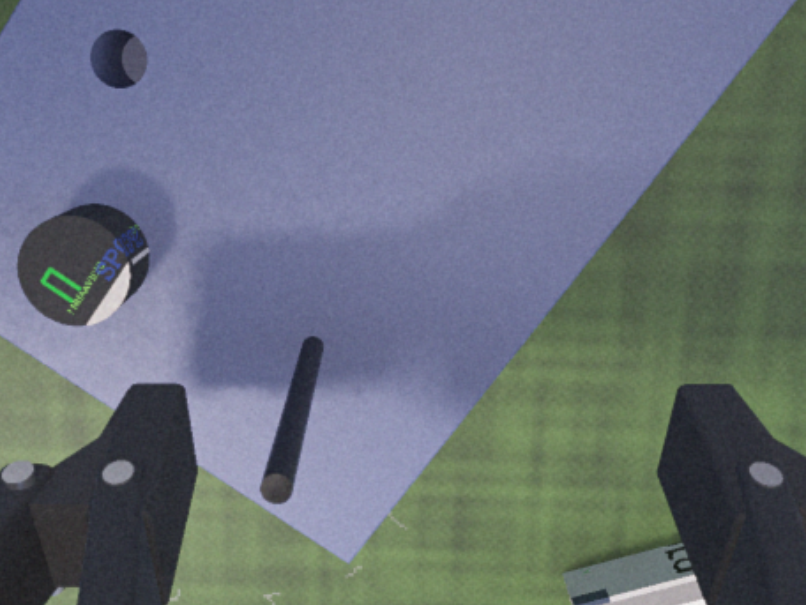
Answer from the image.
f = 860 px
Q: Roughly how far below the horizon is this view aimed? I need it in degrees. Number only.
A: 74
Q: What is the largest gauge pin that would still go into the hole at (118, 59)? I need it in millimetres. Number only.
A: 11
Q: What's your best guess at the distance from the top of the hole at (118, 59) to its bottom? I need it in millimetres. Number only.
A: 20
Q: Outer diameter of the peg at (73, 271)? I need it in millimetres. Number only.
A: 21
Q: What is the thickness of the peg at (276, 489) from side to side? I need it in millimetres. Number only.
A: 4
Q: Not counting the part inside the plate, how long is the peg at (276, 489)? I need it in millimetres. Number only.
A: 60
